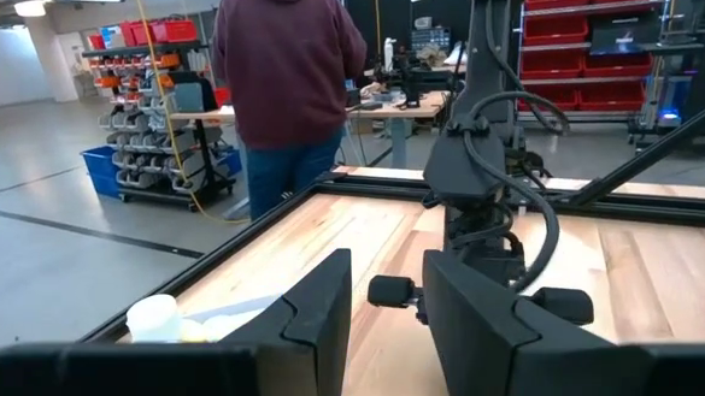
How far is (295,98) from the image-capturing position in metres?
1.41

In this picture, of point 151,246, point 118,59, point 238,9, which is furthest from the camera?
point 118,59

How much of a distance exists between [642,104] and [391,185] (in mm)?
3727

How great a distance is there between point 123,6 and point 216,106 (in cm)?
347.5

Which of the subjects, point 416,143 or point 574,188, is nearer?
point 574,188

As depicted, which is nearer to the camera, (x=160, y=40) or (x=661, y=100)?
(x=160, y=40)

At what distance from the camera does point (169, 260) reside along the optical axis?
7.887 ft

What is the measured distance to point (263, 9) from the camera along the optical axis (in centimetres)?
130.3

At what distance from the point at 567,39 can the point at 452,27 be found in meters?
1.19

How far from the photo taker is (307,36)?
1354 mm

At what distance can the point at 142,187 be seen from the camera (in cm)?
327.8

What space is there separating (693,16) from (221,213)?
12.964ft

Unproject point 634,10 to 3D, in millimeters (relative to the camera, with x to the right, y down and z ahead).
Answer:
(2387, -1592, 3276)

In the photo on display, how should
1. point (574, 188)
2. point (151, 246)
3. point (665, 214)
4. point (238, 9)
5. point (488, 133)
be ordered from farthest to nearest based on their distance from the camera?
point (151, 246) → point (238, 9) → point (574, 188) → point (665, 214) → point (488, 133)

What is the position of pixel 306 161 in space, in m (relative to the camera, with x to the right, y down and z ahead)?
(-0.182, -0.143, 1.556)

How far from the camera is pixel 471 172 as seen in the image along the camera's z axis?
11.89 inches

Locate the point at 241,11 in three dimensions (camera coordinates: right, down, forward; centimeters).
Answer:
(-37.0, -62.2, 130.0)

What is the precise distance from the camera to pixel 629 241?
560 mm

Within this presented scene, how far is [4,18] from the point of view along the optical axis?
484.4cm

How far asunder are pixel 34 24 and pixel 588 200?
6524 mm

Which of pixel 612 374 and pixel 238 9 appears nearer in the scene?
pixel 612 374

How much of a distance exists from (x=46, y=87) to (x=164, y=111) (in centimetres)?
400.9

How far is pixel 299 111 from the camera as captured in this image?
1.43 meters
